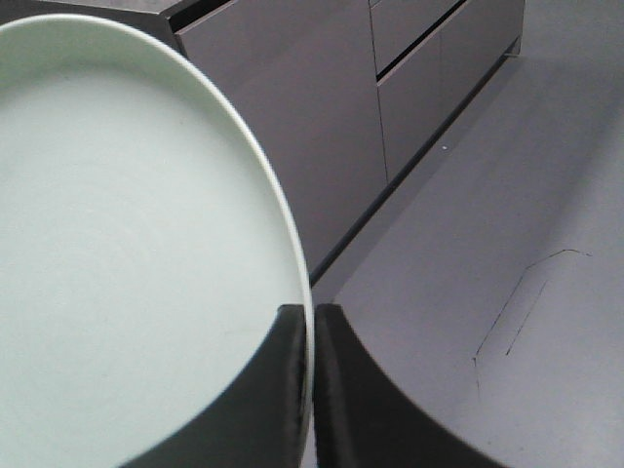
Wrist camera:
which farther the spot at pixel (382,315) or the spot at pixel (77,215) - The spot at pixel (382,315)
larger camera distance the spot at pixel (262,374) or the spot at pixel (474,252) - The spot at pixel (474,252)
lens-to-spot at pixel (494,380) distance - 42.9 inches
3D distance between the spot at pixel (494,380) and the spot at pixel (474,252) - 15.0 inches
the spot at pixel (234,224) depth (from camera) - 5.8 inches
